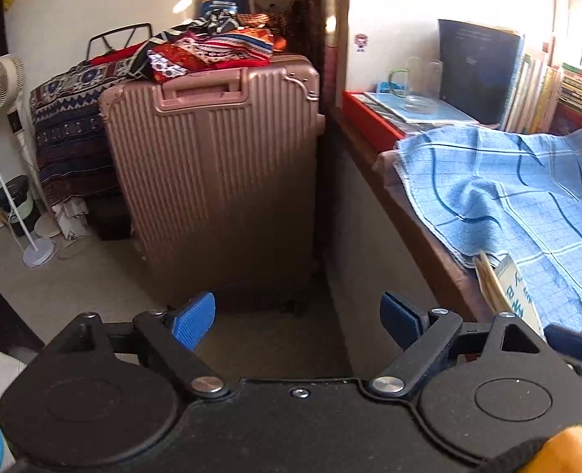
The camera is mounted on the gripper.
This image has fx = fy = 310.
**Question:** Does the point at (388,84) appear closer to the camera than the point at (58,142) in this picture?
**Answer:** yes

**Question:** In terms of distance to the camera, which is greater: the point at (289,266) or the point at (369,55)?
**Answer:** the point at (289,266)

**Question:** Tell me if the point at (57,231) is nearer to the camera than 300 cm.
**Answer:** yes

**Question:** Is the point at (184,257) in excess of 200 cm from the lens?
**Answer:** no

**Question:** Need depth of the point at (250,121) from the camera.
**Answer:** 58.9 cm

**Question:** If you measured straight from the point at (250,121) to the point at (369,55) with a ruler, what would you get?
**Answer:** 29.5 cm

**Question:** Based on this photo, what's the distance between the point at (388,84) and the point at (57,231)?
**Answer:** 165.9 cm

